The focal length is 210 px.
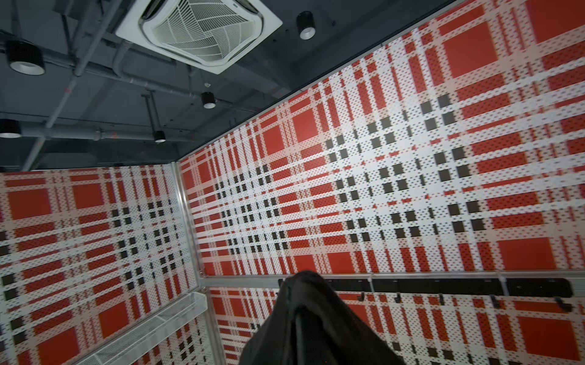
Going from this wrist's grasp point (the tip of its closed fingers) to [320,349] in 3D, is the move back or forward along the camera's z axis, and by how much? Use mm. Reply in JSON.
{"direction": "back", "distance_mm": 36}

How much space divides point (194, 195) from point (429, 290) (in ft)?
2.741

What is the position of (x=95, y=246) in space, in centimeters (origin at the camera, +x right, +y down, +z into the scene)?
(-62.9, 20.0, 64.0)

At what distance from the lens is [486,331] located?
41.9cm

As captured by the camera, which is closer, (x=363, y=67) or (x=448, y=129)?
(x=448, y=129)

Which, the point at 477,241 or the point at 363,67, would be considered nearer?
the point at 477,241

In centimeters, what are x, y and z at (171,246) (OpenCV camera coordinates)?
(-49.6, 25.5, 81.5)

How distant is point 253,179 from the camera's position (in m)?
0.681

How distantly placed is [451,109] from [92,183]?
101.4cm

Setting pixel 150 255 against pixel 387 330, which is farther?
pixel 150 255

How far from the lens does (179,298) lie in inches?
31.14

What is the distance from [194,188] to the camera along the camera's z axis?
33.39 inches

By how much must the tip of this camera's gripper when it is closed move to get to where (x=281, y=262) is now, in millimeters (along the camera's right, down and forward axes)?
(-45, 204, 567)

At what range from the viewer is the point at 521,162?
0.362m

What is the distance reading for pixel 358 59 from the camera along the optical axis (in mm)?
479

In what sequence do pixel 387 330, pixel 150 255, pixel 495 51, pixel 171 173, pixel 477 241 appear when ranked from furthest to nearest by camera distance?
1. pixel 171 173
2. pixel 150 255
3. pixel 387 330
4. pixel 477 241
5. pixel 495 51

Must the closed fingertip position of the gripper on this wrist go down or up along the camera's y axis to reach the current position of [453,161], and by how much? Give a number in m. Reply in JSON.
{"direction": "up", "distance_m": 0.083}

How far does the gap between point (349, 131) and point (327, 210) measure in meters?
0.202

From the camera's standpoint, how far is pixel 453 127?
0.404 meters

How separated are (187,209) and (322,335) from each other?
94.0 cm

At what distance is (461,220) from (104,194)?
3.329ft

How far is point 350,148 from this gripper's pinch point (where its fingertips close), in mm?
453

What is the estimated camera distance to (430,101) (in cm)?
41.8

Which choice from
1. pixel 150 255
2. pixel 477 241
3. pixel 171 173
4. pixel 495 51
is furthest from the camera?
pixel 171 173

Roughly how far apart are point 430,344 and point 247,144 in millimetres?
698

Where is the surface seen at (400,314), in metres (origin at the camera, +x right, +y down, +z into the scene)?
(0.257, 0.312, 0.502)

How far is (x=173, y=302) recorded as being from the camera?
0.768 m
